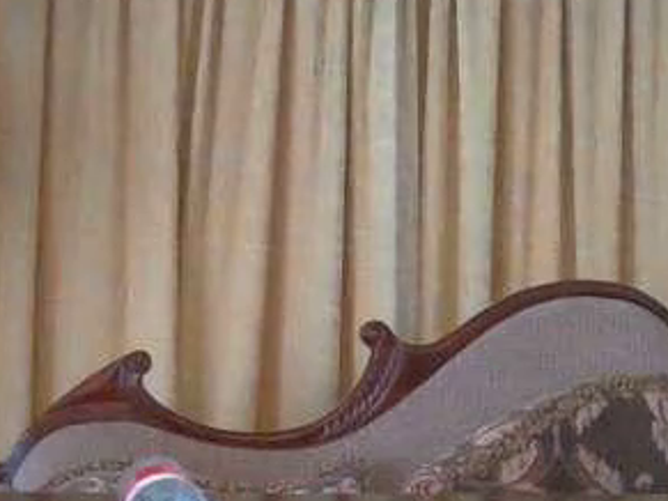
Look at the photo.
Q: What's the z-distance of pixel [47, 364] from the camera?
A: 2507 mm.
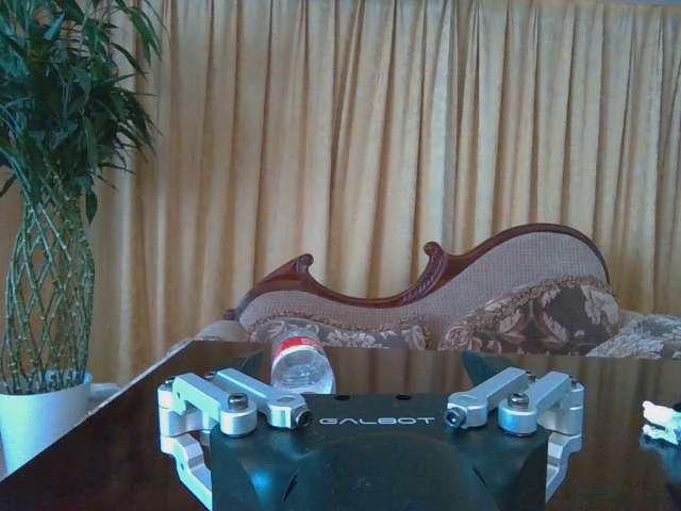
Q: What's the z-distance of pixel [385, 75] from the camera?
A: 2310 mm.
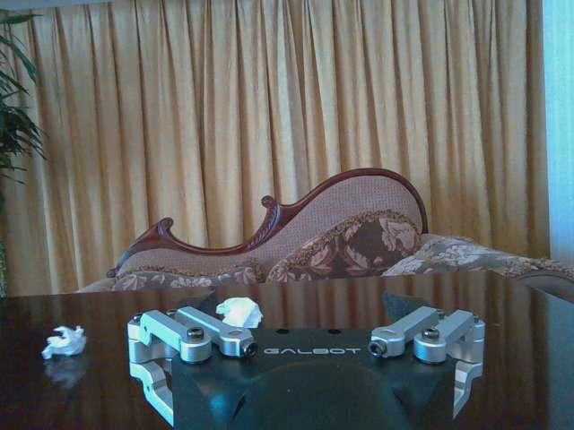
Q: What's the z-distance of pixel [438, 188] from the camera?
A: 2332 mm.
